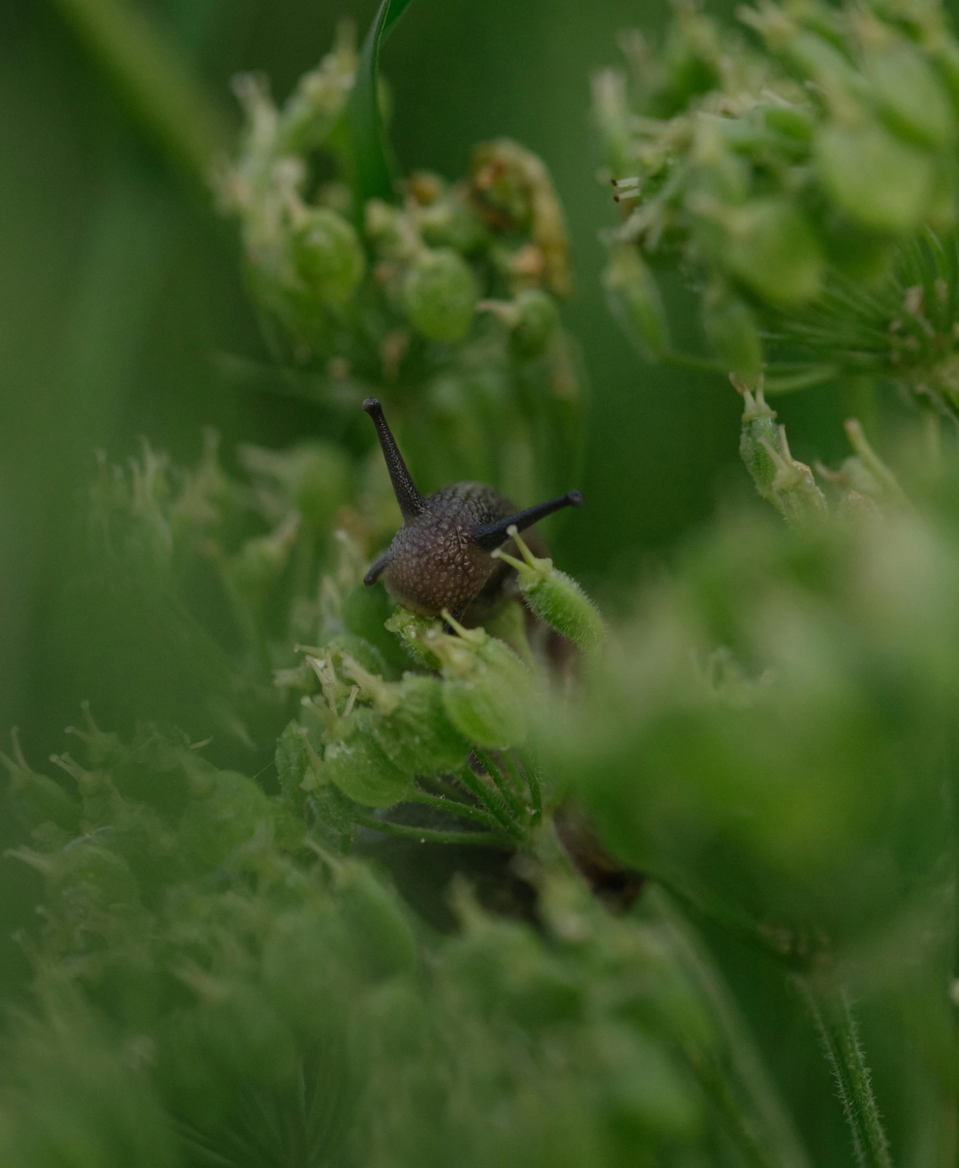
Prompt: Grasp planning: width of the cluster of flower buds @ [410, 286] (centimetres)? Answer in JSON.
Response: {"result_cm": 2.7}

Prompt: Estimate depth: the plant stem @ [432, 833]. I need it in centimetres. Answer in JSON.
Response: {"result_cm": 12.5}

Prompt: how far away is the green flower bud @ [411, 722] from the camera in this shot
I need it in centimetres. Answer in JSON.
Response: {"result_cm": 12.1}

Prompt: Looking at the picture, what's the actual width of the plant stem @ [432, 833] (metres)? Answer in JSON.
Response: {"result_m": 0.001}

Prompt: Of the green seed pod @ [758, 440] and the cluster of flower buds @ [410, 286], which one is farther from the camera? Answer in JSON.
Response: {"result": "cluster of flower buds"}

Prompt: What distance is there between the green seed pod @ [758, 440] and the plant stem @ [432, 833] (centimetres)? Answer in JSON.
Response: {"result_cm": 3.3}

